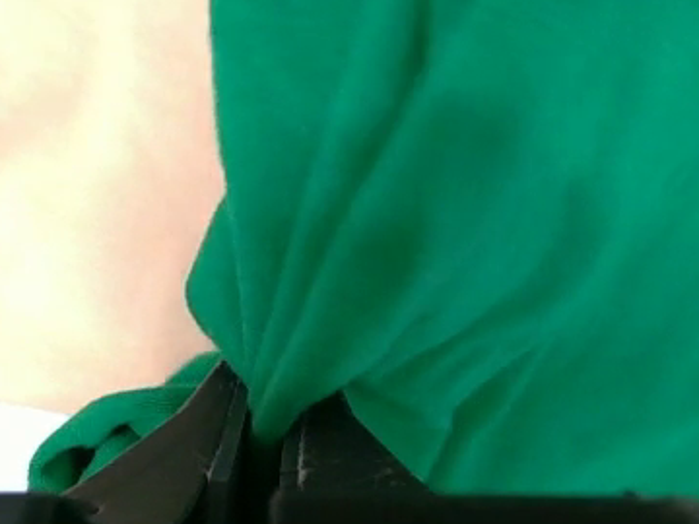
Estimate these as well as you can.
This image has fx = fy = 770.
### In this picture, how far from the camera is the point at (53, 262)?
0.242 m.

### Estimate the camera's range to the point at (183, 328).
0.240 m.

### Verify: the point at (185, 443) has smaller depth from the camera than the point at (22, 222).
Yes.

### Estimate the camera's range to the point at (694, 259).
0.201 m.

### camera to the point at (68, 334) distance pls
0.247 m.

### what depth is the point at (129, 371) at
0.247 m.

### How far from the point at (68, 334) is the point at (183, 328)?
0.041 m.

### Estimate the true distance between the point at (129, 371) and the point at (53, 262).
0.043 m.

